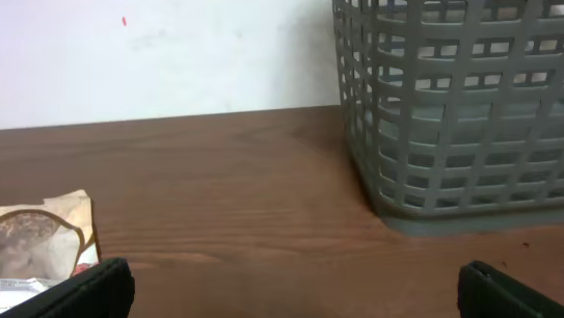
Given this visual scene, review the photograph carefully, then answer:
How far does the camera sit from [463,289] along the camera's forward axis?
0.091m

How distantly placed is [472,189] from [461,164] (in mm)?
32

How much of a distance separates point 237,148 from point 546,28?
15.40 inches

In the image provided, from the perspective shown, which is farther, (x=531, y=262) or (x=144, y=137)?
(x=144, y=137)

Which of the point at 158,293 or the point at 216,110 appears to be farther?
the point at 216,110

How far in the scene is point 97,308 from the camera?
0.082m

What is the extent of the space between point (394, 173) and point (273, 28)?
0.354 metres

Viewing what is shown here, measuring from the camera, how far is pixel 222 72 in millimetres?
582

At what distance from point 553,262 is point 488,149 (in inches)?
5.36

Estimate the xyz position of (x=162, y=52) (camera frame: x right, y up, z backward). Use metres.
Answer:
(-0.196, 0.176, -0.561)

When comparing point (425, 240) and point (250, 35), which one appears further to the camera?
point (250, 35)

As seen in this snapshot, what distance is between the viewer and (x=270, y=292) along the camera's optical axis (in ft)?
0.940

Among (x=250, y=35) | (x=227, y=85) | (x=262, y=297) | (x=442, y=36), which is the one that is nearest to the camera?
(x=442, y=36)

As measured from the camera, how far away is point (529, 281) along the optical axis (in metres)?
0.278

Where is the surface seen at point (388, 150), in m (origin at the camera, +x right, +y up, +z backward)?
(0.092, 0.008, -0.286)

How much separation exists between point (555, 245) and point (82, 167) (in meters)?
0.574

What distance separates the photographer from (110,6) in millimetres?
522

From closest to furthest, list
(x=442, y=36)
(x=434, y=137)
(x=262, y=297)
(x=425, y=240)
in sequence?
(x=442, y=36)
(x=434, y=137)
(x=262, y=297)
(x=425, y=240)

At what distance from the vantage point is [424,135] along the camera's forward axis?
25.3cm

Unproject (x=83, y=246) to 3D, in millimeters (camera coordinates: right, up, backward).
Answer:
(-194, -86, -336)

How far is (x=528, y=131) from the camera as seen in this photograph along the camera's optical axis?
24.9 centimetres

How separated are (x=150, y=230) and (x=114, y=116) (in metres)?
0.339

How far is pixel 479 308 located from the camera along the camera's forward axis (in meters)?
0.082
